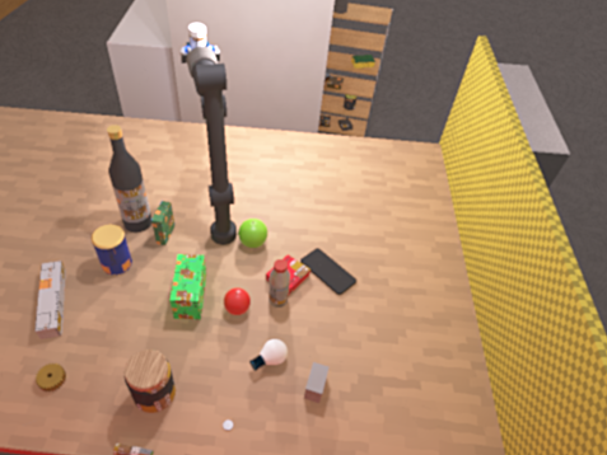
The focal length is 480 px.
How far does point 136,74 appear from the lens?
2161 millimetres

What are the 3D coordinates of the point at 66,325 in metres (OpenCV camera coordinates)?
(-0.529, 0.221, 1.041)

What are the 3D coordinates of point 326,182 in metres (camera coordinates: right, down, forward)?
(0.066, -0.131, 1.434)

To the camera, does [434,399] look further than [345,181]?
No

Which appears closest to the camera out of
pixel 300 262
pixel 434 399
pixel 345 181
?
pixel 434 399

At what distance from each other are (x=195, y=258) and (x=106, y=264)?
0.707 ft

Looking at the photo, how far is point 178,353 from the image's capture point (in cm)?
102.1

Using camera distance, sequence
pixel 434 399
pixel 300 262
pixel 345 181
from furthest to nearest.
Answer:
pixel 345 181, pixel 300 262, pixel 434 399

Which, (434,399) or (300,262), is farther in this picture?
(300,262)

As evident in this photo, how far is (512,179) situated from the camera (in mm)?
1051

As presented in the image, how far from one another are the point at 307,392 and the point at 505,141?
68.9cm

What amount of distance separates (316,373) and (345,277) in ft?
0.947

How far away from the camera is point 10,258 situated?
1.152 m

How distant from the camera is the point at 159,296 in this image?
1116 millimetres

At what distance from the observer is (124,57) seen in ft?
6.905

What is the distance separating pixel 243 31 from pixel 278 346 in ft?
4.559

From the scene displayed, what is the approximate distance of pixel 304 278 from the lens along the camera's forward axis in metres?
1.180

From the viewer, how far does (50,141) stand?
1.463m

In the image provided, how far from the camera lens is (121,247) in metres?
1.092

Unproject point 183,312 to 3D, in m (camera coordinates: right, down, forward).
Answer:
(-0.267, 0.189, 1.058)

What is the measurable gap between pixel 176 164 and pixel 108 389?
2.329 ft

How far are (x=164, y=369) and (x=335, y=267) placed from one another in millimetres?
501
